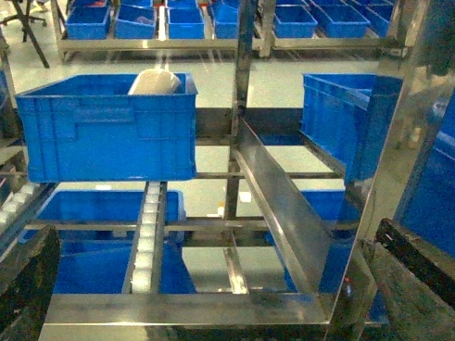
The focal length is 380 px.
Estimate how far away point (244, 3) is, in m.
0.929
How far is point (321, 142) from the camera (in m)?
0.945
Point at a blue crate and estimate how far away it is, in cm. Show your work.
Position in the image: (89, 132)
Opposite edges: (24, 129), (195, 126)
Span in the image = sqrt((195 - 24)^2 + (129 - 126)^2) = 171 px
Real span: about 30.3 cm
Distance from the camera = focal length * real span / span in the image = 380 * 30.3 / 171 = 67.3 cm
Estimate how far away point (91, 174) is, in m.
0.685
